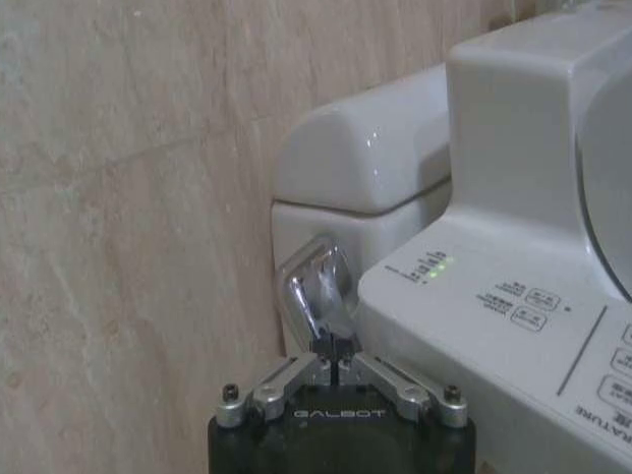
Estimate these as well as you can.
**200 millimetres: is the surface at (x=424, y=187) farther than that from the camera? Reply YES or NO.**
YES

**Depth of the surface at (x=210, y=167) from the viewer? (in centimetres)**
34.9 centimetres

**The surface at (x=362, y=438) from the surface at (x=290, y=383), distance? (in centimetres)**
3.5 centimetres

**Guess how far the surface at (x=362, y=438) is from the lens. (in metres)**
0.114 metres

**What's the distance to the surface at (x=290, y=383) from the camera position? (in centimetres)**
13.5 centimetres

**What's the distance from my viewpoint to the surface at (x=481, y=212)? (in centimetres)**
24.5 centimetres

